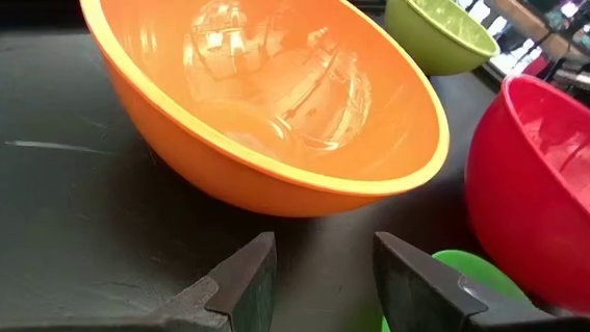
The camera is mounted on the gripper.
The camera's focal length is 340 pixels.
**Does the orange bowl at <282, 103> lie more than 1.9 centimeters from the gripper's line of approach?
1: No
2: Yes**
2

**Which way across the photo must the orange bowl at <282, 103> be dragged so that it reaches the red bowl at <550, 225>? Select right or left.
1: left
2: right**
2

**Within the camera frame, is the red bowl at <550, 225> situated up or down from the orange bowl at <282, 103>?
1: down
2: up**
1

